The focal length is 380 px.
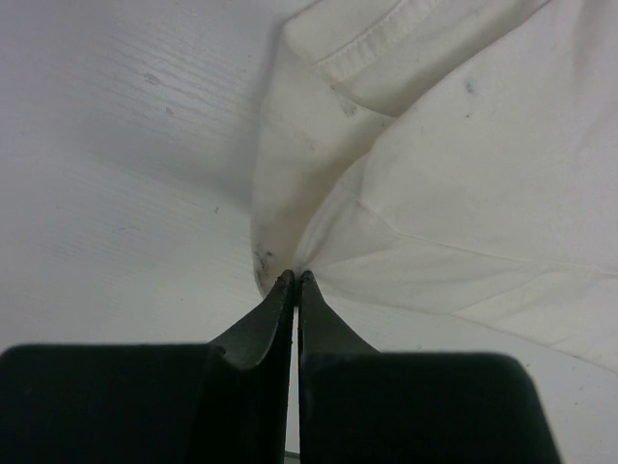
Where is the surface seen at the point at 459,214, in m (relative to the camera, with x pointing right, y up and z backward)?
(0.069, 0.010, -0.181)

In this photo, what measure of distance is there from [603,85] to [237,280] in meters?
0.19

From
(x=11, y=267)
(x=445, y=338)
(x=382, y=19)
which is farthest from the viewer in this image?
(x=445, y=338)

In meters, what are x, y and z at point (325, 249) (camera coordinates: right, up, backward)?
(0.005, -0.007, -0.182)

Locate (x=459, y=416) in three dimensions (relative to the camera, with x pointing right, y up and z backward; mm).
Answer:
(12, -15, -31)

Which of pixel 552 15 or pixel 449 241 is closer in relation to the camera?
pixel 552 15

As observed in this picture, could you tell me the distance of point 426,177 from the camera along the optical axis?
169 mm

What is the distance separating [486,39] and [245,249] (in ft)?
0.45

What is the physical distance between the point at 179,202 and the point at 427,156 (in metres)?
0.11

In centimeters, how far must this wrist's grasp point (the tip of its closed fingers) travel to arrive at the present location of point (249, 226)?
5.0

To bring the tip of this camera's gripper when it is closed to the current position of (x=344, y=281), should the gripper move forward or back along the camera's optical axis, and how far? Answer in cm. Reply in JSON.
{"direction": "forward", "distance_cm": 4.5}

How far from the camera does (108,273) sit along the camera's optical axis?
0.622 feet

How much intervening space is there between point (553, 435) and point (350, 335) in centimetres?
32.1

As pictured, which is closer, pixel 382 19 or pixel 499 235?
pixel 382 19

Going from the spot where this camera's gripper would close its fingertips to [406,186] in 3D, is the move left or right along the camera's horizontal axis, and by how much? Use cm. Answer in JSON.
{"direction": "right", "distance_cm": 4.9}

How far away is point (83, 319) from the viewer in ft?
0.67

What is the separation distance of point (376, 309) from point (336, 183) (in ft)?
0.27

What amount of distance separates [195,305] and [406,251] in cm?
11.6

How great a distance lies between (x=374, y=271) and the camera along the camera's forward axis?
0.19 meters

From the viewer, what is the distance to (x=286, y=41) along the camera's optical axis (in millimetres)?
139

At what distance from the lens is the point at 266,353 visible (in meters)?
0.07

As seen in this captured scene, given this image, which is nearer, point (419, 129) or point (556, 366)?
point (419, 129)

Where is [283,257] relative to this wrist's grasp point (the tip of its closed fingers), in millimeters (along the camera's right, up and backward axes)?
(-8, 13, -38)

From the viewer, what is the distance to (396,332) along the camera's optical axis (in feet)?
0.74

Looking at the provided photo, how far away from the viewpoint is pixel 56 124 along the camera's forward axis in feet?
0.49

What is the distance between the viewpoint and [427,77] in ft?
0.49

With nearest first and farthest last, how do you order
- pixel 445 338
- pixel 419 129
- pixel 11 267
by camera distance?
pixel 419 129, pixel 11 267, pixel 445 338
